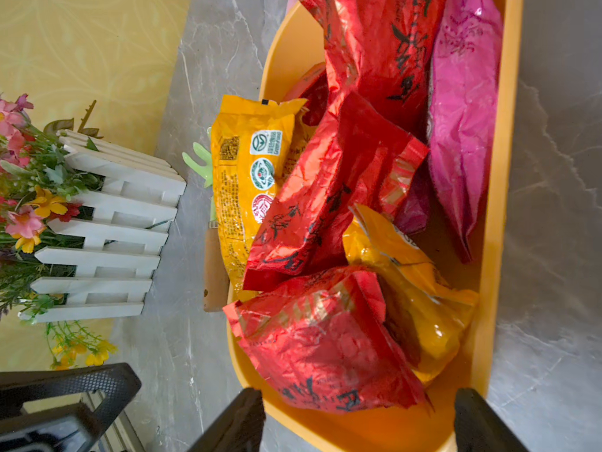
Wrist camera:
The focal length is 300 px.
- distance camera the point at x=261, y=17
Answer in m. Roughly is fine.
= 0.37
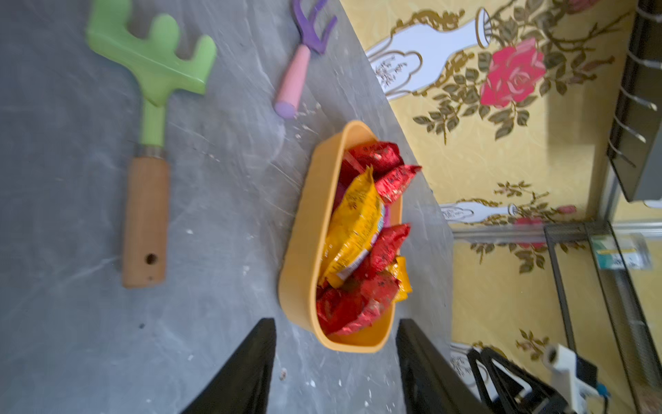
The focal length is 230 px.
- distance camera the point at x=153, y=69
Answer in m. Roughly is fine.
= 0.18
